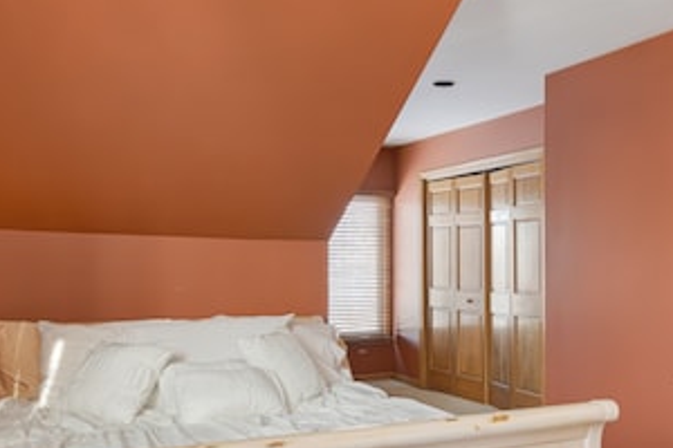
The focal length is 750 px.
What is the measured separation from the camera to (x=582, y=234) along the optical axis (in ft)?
14.0

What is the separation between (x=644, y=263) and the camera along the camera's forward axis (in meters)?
3.81

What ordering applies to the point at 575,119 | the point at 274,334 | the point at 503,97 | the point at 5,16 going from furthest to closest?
the point at 503,97 > the point at 575,119 > the point at 274,334 > the point at 5,16

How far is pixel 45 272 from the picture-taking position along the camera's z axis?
13.1ft

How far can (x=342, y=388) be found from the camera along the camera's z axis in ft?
11.7

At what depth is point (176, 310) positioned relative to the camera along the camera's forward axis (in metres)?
4.21

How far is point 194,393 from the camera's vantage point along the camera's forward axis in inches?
123

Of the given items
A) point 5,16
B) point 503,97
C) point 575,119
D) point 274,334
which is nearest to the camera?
point 5,16

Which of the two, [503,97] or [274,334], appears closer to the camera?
[274,334]

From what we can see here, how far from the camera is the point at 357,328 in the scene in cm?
703

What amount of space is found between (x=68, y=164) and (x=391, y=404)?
1.86 m

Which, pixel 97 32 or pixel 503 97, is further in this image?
pixel 503 97

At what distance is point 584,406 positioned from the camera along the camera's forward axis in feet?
6.75

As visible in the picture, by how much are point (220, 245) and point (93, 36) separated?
62.1 inches

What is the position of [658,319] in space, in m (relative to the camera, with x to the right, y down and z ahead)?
(1.67, 0.49, 3.70)

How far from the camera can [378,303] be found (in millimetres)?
7123

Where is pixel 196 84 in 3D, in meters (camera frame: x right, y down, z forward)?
(-0.59, -0.59, 3.39)

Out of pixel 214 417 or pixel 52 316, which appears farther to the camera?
pixel 52 316

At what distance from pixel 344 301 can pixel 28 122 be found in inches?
158

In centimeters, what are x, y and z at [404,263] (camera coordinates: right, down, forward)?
(65, 37, 697)

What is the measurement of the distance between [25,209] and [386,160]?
3893 millimetres

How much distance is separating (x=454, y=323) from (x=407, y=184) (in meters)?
1.40

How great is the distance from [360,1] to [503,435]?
1.89m
